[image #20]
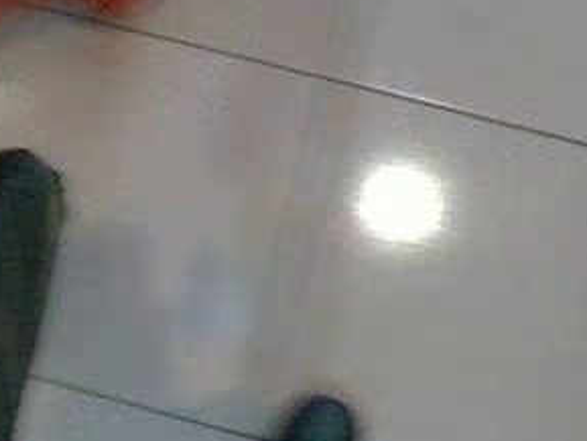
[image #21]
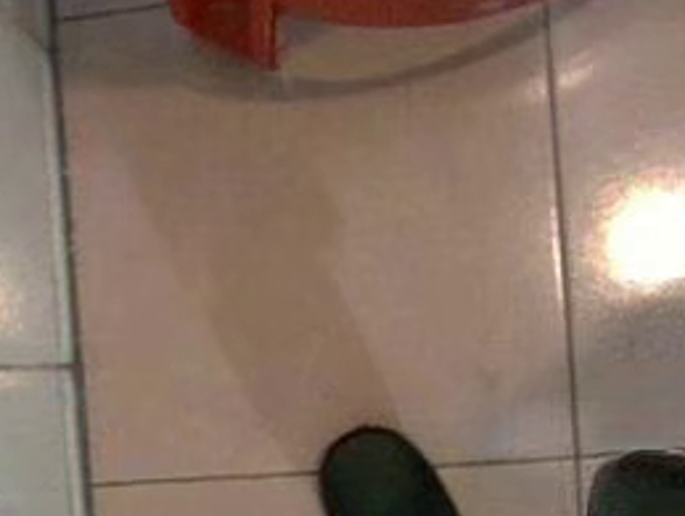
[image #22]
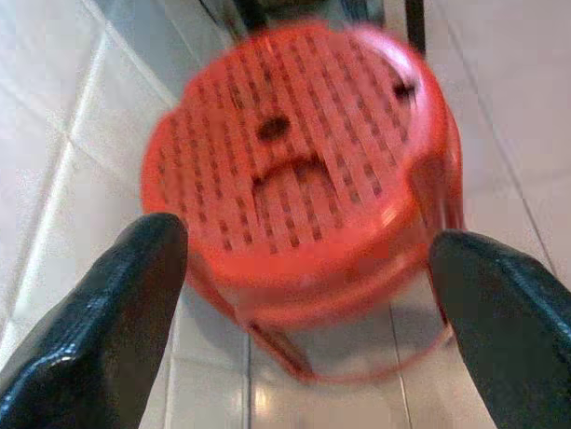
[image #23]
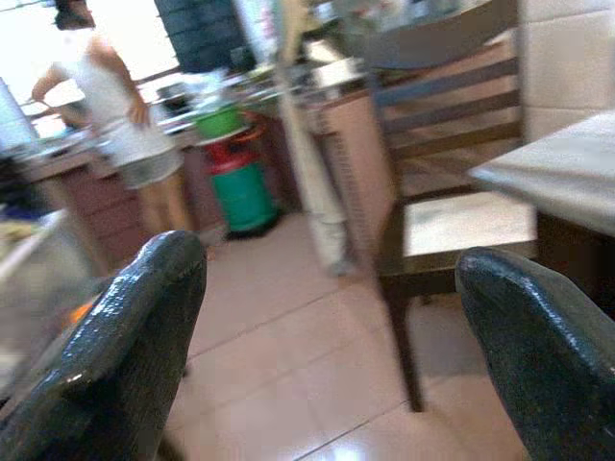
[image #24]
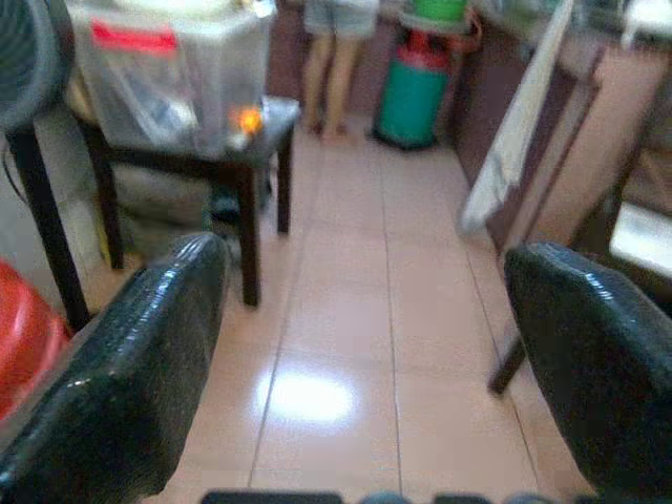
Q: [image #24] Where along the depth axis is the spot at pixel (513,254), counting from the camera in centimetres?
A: 10.1 cm
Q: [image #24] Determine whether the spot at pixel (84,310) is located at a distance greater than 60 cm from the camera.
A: yep
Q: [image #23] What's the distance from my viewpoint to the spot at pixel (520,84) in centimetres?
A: 93.1 cm
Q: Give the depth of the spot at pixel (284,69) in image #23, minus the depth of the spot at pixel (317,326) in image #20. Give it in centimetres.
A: 50.3 cm
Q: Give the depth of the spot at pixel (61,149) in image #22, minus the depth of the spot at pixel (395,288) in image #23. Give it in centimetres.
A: -43.6 cm
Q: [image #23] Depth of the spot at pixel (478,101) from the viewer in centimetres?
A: 96.8 cm
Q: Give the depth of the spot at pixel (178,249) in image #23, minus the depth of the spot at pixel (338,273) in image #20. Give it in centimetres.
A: -58.5 cm
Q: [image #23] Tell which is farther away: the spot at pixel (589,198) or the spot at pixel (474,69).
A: the spot at pixel (474,69)
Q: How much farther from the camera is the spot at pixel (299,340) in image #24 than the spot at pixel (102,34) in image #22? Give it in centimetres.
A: 60.7 cm
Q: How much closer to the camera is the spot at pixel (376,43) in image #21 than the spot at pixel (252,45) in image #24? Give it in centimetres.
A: 29.7 cm
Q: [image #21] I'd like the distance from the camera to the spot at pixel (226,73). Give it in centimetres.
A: 65.7 cm
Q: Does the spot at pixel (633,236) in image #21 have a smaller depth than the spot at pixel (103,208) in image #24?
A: yep
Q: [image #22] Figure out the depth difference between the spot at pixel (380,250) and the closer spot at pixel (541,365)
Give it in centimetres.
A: 24.2 cm
